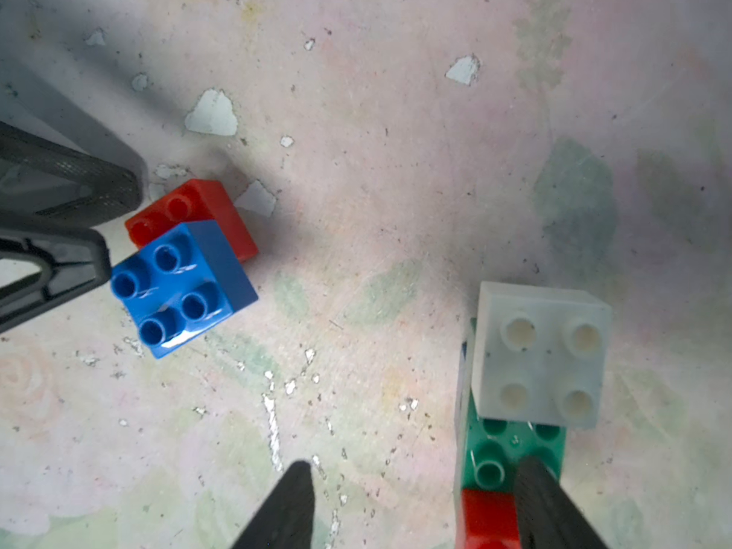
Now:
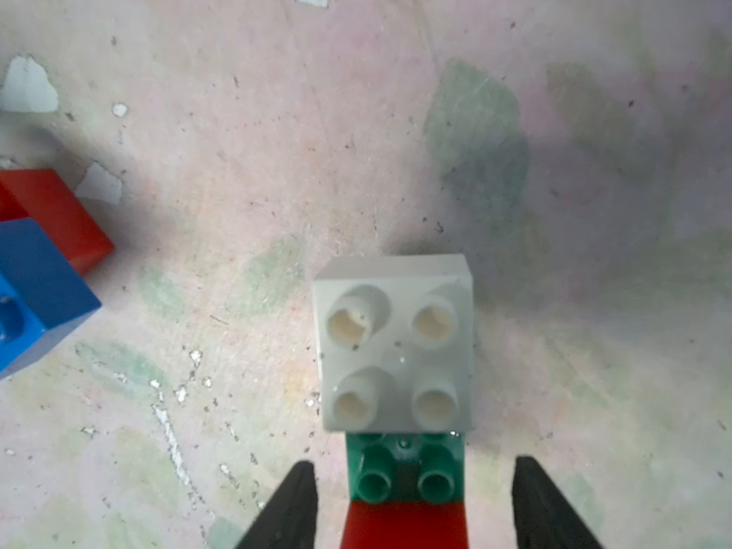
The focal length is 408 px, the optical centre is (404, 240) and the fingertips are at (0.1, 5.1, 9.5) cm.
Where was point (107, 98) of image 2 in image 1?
[277, 131]
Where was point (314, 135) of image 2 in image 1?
[444, 181]
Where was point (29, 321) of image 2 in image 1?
[222, 304]
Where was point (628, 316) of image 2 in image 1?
[686, 362]
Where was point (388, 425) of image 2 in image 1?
[536, 415]
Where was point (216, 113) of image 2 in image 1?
[365, 154]
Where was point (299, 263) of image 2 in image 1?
[413, 284]
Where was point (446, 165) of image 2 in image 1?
[548, 219]
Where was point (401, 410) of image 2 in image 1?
[548, 405]
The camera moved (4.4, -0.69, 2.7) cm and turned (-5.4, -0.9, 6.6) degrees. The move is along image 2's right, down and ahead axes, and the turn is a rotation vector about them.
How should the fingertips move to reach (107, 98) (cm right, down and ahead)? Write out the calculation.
Same point in image 1: (277, 131)
Lens distortion: small
Without the rotation = (277, 131) rotated by (5.4, 0.9, -6.6) degrees = (266, 105)
Disparity in x = 266 - 107 = 159 px
Pixels from centre = 266 - 404 = -138 px
Depth = (focal length * move right - pixels from centre * move ahead) / disparity = (408 * 4.4 - (-138) * 2.7) / 159 = (1795.2 - (-372.6)) / 159 = 2167.8 / 159 = 13.6 cm
Right of the camera ≈ -10.0 cm
Down from the camera ≈ -4.4 cm
From the fingertips = (right, down, depth) - fingertips = (-10.0, -4.4, 13.6) - (0.1, 5.1, 9.5) = (-10.1, -9.5, 4.1) cm
Between the fingers? no
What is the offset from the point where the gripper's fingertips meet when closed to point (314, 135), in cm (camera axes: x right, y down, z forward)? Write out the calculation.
Same point in image 1: (444, 181)
Lens distortion: small
Without the rotation = (444, 181) rotated by (5.4, 0.9, -6.6) degrees = (442, 136)
Disparity in x = 442 - 314 = 128 px
Pixels from centre = 442 - 404 = 38 px
Depth = (focal length * move right - pixels from centre * move ahead) / disparity = (408 * 4.4 - 38 * 2.7) / 128 = (1795.2 - 102.6) / 128 = 1692.6 / 128 = 13.2 cm
Right of the camera ≈ -2.9 cm
Down from the camera ≈ -3.2 cm
From the fingertips = (right, down, depth) - fingertips = (-2.9, -3.2, 13.2) - (0.1, 5.1, 9.5) = (-3.0, -8.3, 3.7) cm
Between the fingers? no
